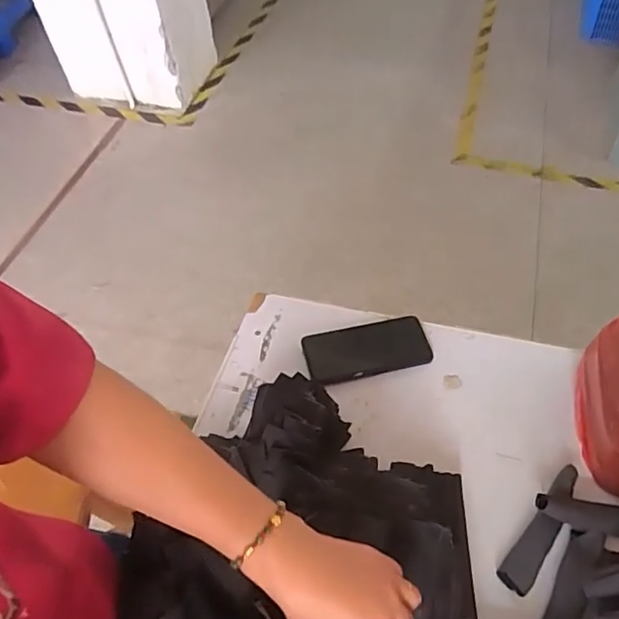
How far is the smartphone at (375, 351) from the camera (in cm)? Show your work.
Edges: (305, 362), (427, 337)
True size across the line of sight ≈ 16.7 cm
Apparent size = √((427 - 305)² + (362 - 337)²) = 125 px
Focal length ≈ 560 px
Depth = focal length × true size / apparent size = 560 × 16.7 / 125 = 74.8 cm
